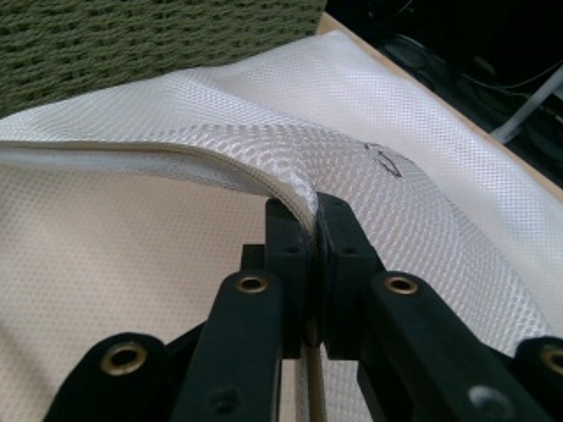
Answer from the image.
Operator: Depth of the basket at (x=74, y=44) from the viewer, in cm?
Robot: roughly 23.8 centimetres
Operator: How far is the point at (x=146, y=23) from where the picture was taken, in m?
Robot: roughly 0.265 metres
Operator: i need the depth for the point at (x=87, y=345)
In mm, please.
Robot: roughly 203 millimetres
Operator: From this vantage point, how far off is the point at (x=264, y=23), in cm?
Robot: roughly 34.9 centimetres
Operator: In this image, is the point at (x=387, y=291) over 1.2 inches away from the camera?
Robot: yes
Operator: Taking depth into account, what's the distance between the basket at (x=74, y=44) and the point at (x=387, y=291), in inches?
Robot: roughly 10.1 inches
